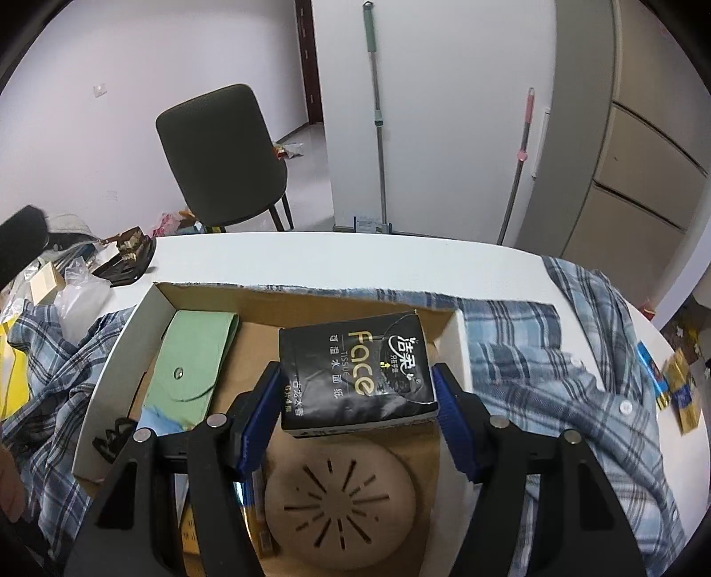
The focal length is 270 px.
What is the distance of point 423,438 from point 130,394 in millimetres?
221

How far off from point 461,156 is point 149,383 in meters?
1.215

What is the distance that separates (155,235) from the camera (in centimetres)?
139.1

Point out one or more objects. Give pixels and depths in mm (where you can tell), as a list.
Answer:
- green felt pouch (191, 365): 169 mm
- white table (356, 262): 260 mm
- round tan perforated disc (339, 497): 112 mm
- black tray (126, 252): 280 mm
- black hair tie (111, 437)
- open cardboard box (114, 349)

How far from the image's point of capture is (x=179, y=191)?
1639mm

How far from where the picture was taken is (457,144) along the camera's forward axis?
37.28 inches

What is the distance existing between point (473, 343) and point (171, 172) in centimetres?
214.6

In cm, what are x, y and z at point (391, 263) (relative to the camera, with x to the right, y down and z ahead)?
(3.5, -3.1, 25.6)

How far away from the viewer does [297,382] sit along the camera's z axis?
0.105 meters

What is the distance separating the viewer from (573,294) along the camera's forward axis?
0.675 feet

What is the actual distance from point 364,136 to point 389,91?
0.239 metres

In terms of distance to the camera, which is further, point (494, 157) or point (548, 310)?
point (494, 157)

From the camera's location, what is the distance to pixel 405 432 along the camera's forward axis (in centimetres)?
14.5

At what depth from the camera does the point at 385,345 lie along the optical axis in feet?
0.365

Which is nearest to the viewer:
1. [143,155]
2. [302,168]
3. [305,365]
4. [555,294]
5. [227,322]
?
[305,365]

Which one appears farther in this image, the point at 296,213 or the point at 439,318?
the point at 296,213

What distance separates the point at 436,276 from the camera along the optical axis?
9.54 inches

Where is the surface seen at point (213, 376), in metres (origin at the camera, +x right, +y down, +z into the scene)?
(-0.096, 0.055, 0.164)
